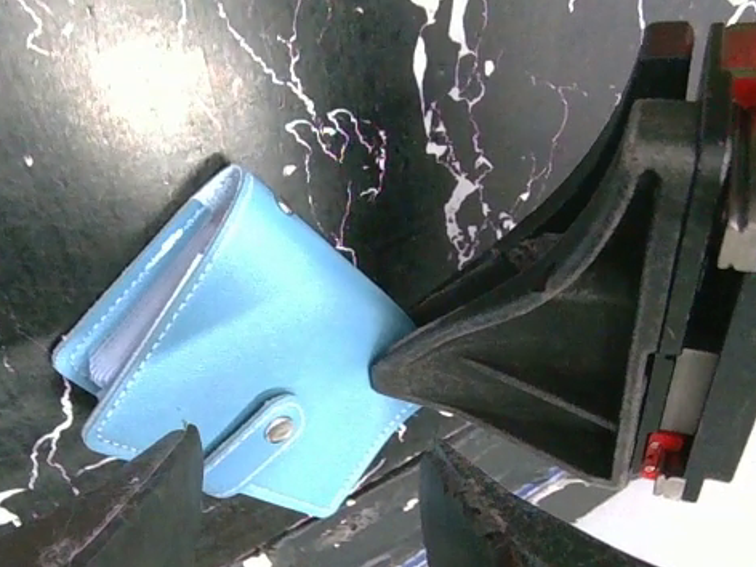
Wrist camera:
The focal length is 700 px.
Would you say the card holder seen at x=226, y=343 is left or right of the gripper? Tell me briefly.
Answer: Relative to the gripper, the card holder seen at x=226, y=343 is on the left.
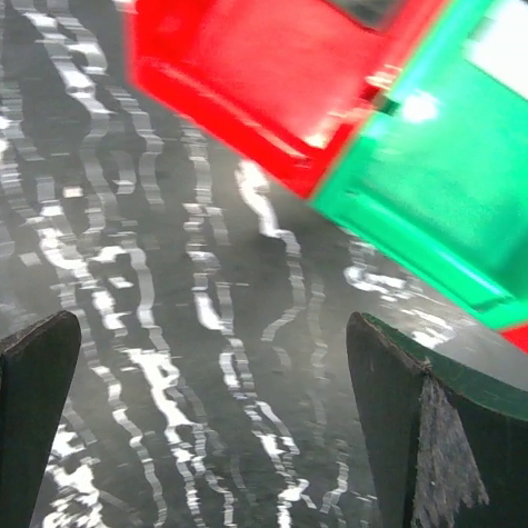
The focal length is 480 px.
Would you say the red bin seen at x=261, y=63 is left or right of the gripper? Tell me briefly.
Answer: Relative to the gripper, the red bin seen at x=261, y=63 is on the right.
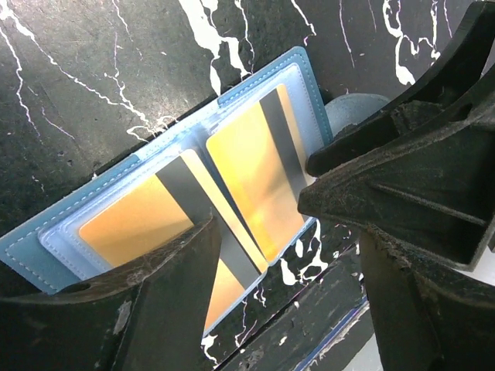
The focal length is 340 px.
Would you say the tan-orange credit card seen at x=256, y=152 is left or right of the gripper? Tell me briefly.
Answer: Relative to the gripper, the tan-orange credit card seen at x=256, y=152 is on the left.
